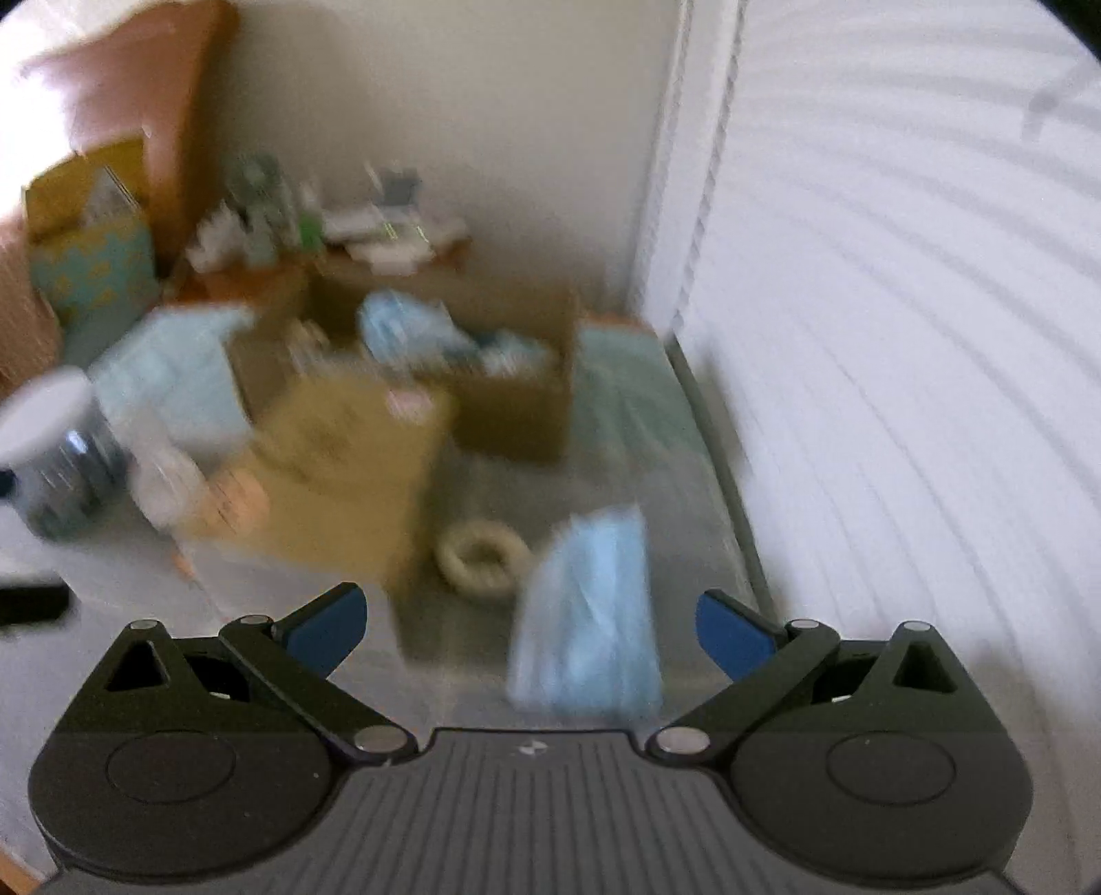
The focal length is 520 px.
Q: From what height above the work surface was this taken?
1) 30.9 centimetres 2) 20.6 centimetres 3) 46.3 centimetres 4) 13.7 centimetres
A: 2
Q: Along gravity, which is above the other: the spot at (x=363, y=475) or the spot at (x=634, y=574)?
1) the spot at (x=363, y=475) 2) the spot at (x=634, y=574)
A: 1
